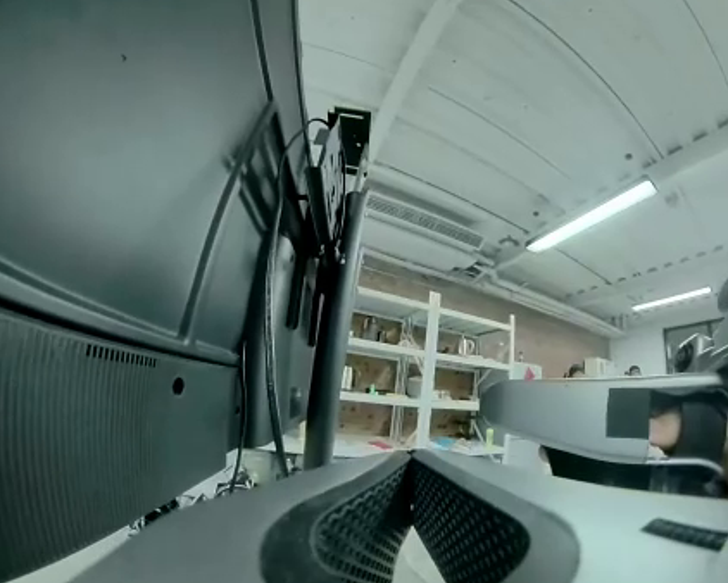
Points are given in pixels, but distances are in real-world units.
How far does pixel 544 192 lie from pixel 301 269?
2.449 meters

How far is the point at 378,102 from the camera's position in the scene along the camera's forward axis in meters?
1.661

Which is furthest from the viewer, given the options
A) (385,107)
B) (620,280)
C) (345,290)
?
(620,280)

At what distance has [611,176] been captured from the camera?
1543 mm

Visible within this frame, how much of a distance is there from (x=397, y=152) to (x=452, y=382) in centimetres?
246.6

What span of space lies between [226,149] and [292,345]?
1.106 feet

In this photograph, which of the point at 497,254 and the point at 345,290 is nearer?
the point at 345,290

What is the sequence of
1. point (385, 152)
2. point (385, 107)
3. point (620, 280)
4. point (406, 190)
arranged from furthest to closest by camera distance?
point (620, 280) → point (406, 190) → point (385, 152) → point (385, 107)

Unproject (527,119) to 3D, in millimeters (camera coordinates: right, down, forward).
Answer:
(1070, -1235, 1459)

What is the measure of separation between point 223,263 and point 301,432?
77.01 inches

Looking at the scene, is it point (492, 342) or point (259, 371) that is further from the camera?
point (492, 342)

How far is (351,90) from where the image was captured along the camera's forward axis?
5.272ft

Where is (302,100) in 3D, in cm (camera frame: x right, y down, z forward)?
(-12.6, -36.9, 45.9)

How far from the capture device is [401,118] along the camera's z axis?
1.754 meters

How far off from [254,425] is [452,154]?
224.5 cm

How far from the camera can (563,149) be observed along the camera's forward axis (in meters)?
1.539

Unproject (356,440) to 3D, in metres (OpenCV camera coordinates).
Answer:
(-0.095, 1.279, 2.037)

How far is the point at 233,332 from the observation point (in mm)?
315

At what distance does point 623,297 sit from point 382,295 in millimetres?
4154

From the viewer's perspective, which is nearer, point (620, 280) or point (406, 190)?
point (406, 190)

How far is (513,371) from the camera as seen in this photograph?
2.336m

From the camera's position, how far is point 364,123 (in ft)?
2.394

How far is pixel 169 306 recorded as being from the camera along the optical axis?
0.635 feet
